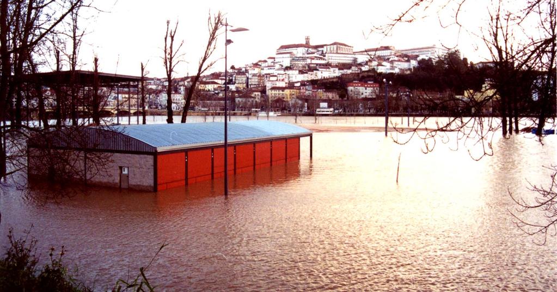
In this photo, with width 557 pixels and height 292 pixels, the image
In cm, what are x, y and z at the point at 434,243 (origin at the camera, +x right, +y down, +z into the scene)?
(505, 316, 1617)

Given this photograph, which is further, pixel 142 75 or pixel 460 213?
pixel 142 75

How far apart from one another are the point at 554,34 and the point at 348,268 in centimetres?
862

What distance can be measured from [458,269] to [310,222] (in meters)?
6.62

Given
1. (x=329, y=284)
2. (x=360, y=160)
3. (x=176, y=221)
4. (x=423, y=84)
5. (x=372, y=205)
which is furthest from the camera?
(x=360, y=160)

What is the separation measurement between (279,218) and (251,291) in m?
7.79

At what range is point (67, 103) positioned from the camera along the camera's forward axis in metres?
13.0

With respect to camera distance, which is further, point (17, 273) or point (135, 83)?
point (135, 83)

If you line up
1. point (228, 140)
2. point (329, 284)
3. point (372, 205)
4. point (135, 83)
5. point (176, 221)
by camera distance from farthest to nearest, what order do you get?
point (135, 83) → point (228, 140) → point (372, 205) → point (176, 221) → point (329, 284)

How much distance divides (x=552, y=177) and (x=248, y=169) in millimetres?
25987

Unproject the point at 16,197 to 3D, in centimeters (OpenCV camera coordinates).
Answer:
(-1222, 240, 2333)

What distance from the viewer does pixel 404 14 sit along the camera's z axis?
653cm

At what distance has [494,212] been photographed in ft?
68.3

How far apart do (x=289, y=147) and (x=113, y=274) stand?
88.4 ft

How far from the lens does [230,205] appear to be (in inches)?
871

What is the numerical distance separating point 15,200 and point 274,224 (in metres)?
12.4

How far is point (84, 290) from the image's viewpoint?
10430 mm

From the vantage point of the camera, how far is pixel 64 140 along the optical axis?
12.3m

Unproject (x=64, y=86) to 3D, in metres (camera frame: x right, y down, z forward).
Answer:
(-5.92, -1.64, 13.84)

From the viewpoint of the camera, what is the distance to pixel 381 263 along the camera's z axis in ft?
46.3

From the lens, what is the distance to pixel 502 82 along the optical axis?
21.9 ft

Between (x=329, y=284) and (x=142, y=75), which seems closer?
(x=329, y=284)

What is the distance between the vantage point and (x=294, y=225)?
1862 cm
